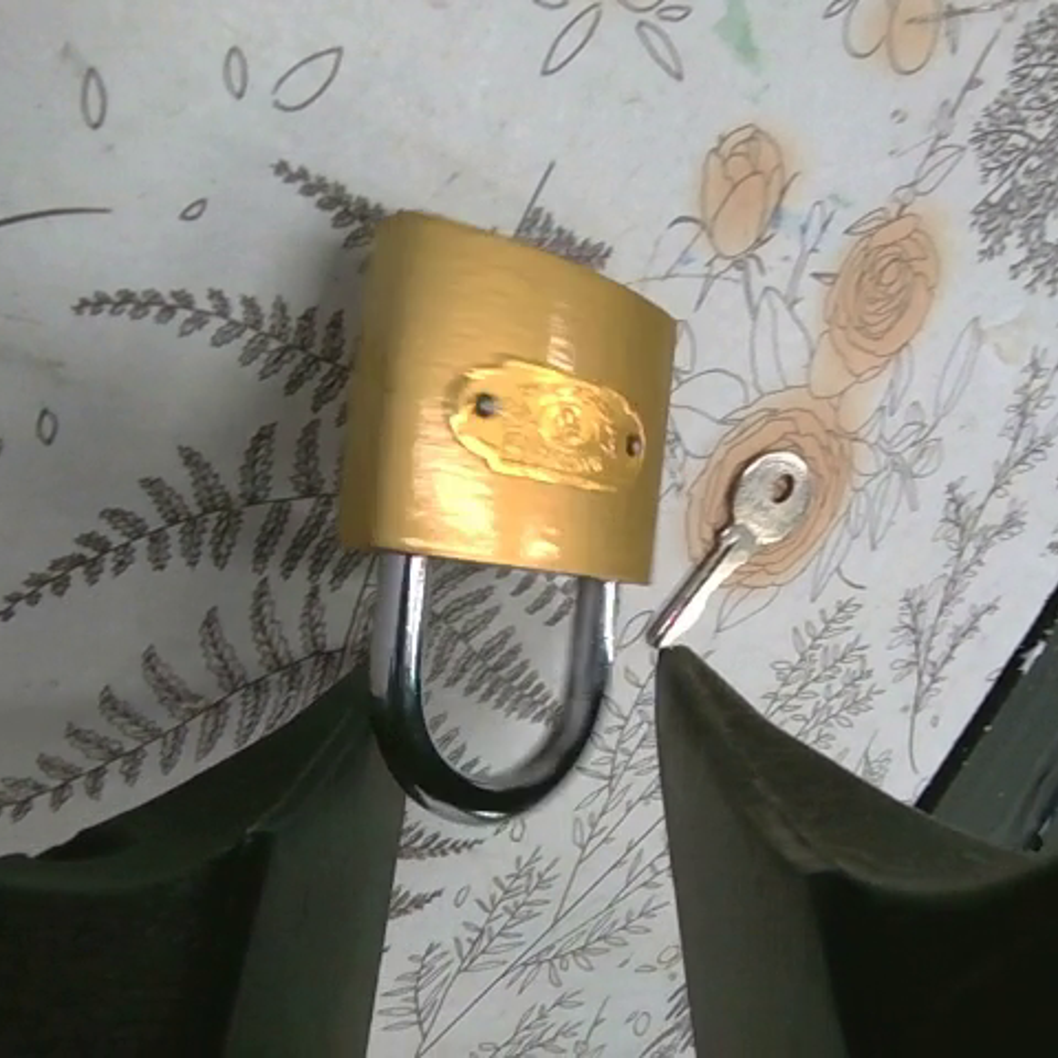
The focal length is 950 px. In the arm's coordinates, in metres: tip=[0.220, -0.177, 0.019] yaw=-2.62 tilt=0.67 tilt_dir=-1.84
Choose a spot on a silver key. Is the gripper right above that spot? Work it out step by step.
Silver key: at (770, 501)
Going straight down, the gripper lands at: (501, 624)
Offset right in the picture ≈ 0.055 m
Offset up in the picture ≈ 0.012 m
Picture right, in the arm's axes = (cos(yaw), sin(yaw)) = (cos(-2.62), sin(-2.62)) = (-0.867, -0.498)
Picture up, in the arm's axes = (-sin(yaw), cos(yaw)) = (0.498, -0.867)
Move = offset right × picture right + offset up × picture up = 0.055 × (-0.867, -0.498) + 0.012 × (0.498, -0.867) = (-0.042, -0.038) m
Target = tip + move = (0.220, -0.177) + (-0.042, -0.038) = (0.178, -0.215) m
Length of the move = √((-0.042)² + (-0.038)²) = 0.057 m
Lined up (within 0.02 m)? 0.057 ≥ 0.02, so no
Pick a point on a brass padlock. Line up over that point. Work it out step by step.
Brass padlock: at (510, 373)
Going straight down, the gripper lands at: (501, 624)
Offset right in the picture ≈ -0.012 m
Offset up in the picture ≈ 0.051 m
Picture right, in the arm's axes = (cos(yaw), sin(yaw)) = (cos(-2.62), sin(-2.62)) = (-0.867, -0.498)
Picture up, in the arm's axes = (-sin(yaw), cos(yaw)) = (0.498, -0.867)
Move = offset right × picture right + offset up × picture up = -0.012 × (-0.867, -0.498) + 0.051 × (0.498, -0.867) = (0.036, -0.038) m
Target = tip + move = (0.220, -0.177) + (0.036, -0.038) = (0.256, -0.215) m
Length of the move = √(0.036² + (-0.038)²) = 0.052 m
Lined up before moving (within 0.02 m)? 0.052 ≥ 0.02, so no
